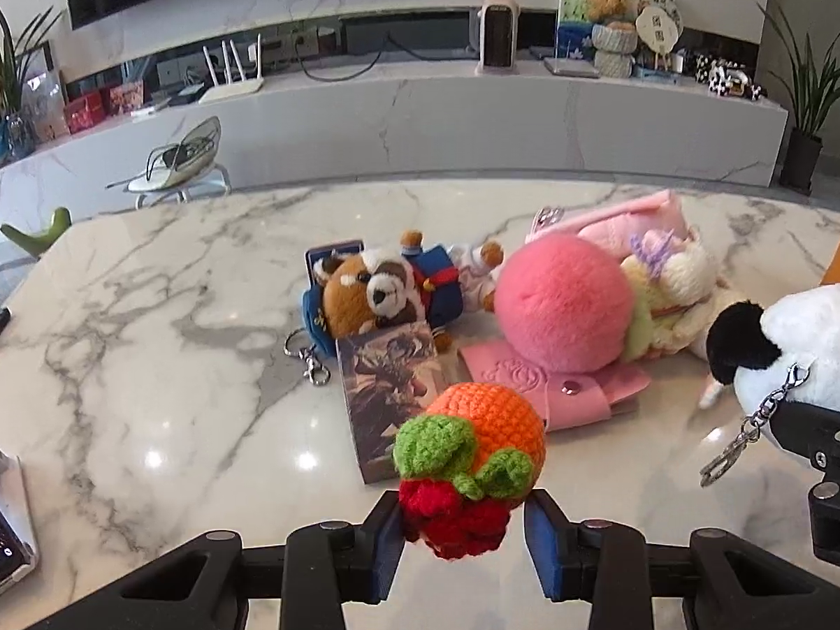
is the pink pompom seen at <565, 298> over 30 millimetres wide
Yep.
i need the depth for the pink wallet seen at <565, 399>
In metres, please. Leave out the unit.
0.288
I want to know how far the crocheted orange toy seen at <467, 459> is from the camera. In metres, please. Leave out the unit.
0.136
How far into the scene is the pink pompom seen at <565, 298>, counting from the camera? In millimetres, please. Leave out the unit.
262
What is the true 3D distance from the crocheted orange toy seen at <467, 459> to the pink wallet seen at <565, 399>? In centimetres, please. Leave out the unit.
16.2
